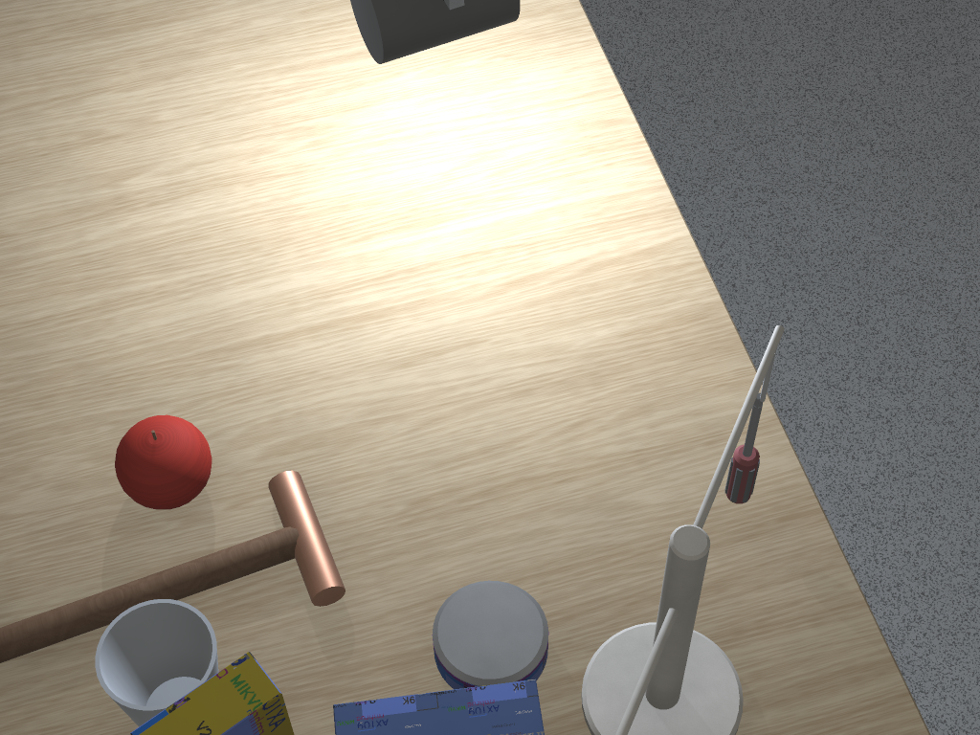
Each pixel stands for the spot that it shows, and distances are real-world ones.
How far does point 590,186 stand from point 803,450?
1050mm

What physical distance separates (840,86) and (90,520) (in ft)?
6.351

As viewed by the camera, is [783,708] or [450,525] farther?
[450,525]

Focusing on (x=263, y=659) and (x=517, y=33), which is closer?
(x=263, y=659)

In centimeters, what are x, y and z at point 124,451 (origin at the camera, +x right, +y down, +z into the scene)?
(-28.1, 6.4, 121.4)

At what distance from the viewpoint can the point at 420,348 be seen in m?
1.341

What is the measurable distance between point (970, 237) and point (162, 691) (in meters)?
1.843

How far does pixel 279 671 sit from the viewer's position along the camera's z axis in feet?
3.845

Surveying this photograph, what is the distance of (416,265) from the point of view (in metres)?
1.394

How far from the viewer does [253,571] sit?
120.7cm

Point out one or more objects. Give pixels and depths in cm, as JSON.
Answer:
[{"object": "hammer", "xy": [197, 575], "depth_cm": 119.2}, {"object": "can", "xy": [490, 635], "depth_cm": 114.8}]

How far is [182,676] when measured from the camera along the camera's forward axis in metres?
1.166

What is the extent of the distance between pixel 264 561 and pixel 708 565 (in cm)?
34.1

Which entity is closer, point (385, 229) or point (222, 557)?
point (222, 557)

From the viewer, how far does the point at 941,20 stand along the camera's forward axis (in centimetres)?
291.6

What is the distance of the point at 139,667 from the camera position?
1132 mm

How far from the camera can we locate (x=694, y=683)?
45.13 inches

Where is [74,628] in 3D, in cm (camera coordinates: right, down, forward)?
(-30.9, 19.4, 117.4)
